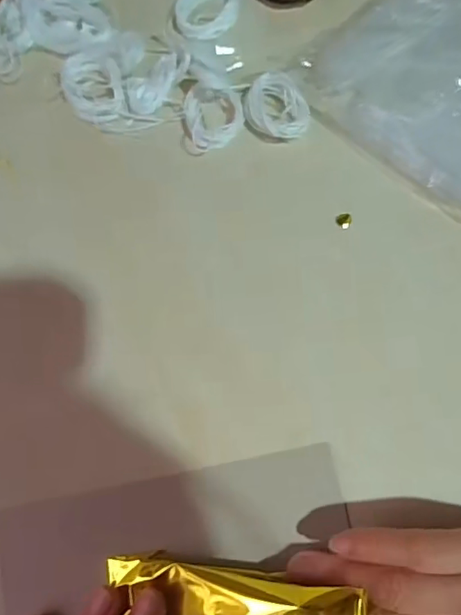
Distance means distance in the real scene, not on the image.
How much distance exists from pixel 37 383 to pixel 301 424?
13.4 cm

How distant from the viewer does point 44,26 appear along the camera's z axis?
0.344 m

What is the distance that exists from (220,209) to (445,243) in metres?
0.127

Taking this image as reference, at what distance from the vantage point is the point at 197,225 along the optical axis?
0.300m

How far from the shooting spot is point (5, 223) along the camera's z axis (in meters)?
0.302

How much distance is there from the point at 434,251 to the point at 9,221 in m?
0.232

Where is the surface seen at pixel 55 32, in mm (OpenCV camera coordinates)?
(-100, -156, 344)

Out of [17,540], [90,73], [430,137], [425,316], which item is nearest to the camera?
[17,540]

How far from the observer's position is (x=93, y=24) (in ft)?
1.122

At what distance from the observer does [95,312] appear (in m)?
0.279

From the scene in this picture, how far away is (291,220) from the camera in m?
0.298

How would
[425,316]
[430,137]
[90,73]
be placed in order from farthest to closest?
1. [90,73]
2. [430,137]
3. [425,316]

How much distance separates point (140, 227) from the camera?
302 mm

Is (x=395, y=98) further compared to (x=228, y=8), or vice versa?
(x=228, y=8)

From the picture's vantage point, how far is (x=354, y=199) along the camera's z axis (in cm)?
30.1

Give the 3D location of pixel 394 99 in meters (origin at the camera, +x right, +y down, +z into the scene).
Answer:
(0.094, -0.115, 0.311)

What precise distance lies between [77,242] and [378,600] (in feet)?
0.768

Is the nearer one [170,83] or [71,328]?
[71,328]

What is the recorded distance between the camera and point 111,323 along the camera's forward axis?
0.276 metres

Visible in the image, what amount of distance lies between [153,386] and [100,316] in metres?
0.047

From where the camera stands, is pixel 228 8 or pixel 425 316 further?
pixel 228 8

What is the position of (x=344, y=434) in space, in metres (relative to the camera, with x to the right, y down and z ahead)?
(0.058, 0.065, 0.250)

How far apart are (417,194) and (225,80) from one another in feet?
0.416
